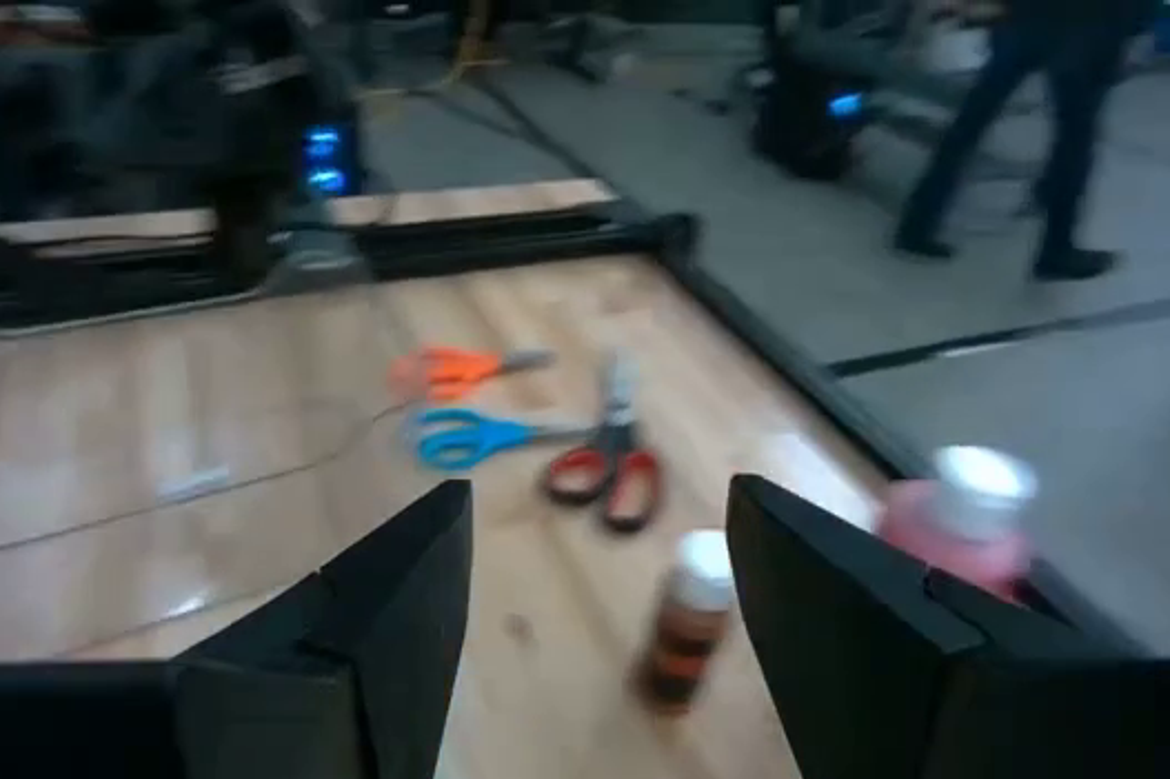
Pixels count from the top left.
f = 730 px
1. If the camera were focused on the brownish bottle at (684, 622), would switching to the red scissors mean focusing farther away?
yes
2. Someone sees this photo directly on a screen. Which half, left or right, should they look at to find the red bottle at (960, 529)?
right
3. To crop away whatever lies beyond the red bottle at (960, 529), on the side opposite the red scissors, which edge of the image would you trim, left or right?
right
